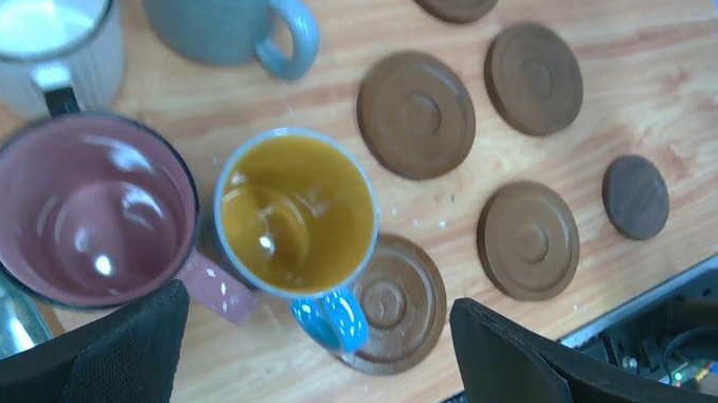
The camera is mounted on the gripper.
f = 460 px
If the image were spun a whole turn in its own plane, would the blue cup at <295, 208> lie to the left or right of the pink cup at <88, 195>?

right

If a spotlight sweeping sideways lit the grey-blue cup at <215, 27> first and then the pink cup at <88, 195>, which way was it moving, right or left?

left

